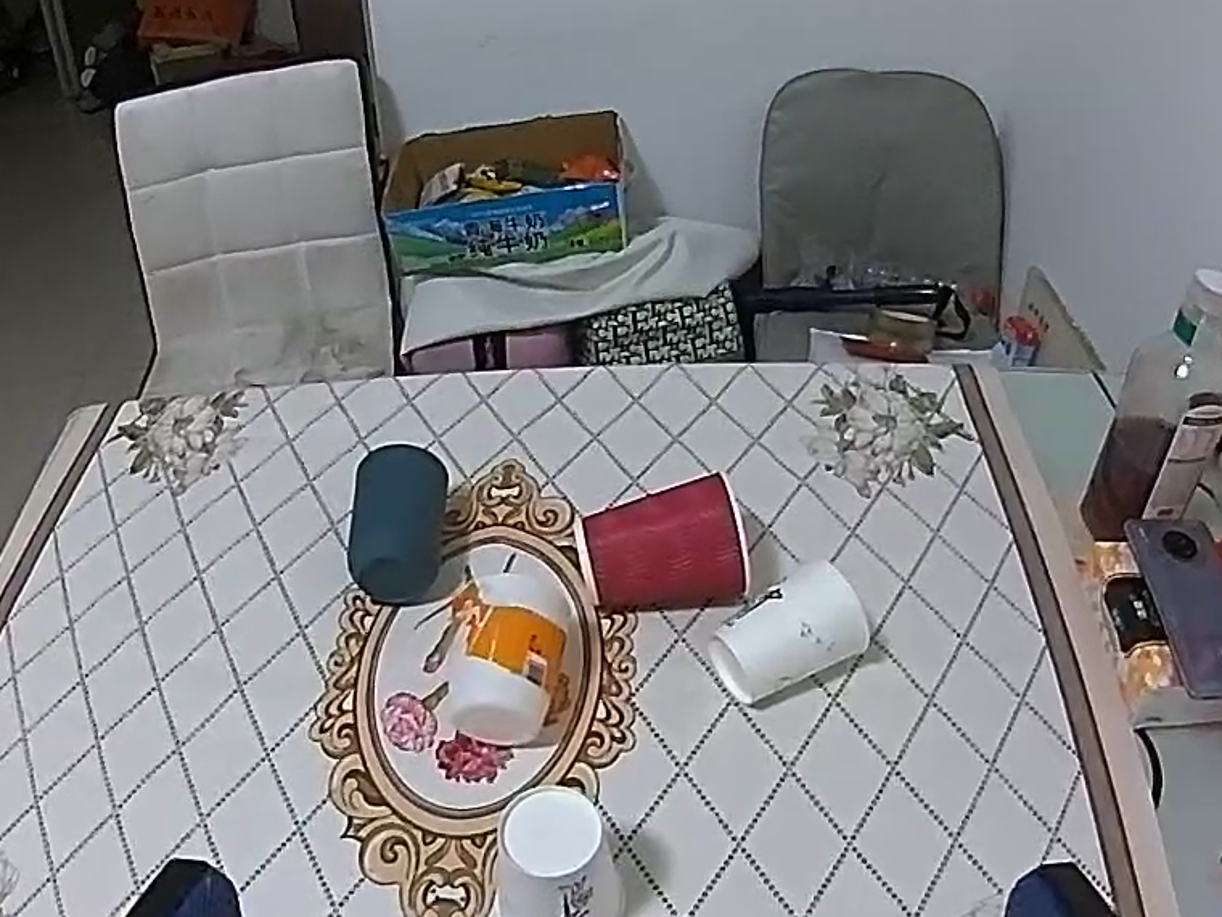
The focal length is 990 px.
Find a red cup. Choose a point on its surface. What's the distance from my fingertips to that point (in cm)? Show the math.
Where the fingertips would meet: at (622, 868), depth ≈ 12.9 cm
Red cup: at (668, 541), depth ≈ 66.0 cm
Ahead = object depth − fingertip depth = 66.0 − 12.9 = 53.1 cm
Right of the fingertips ≈ 3.5 cm
Down from the fingertips ≈ -7.2 cm
Total distance = √(ahead² + right² + down²) = √(53.1² + 3.5² + (-7.2)²) = 53.7 cm
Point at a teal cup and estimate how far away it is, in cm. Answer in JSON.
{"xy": [397, 525], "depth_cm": 69.0}
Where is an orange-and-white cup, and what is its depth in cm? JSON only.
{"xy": [510, 657], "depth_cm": 59.9}
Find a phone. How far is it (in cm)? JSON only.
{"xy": [1198, 605], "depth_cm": 60.9}
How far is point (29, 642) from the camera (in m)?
0.692
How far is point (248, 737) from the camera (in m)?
0.635
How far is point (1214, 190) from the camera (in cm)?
83.3
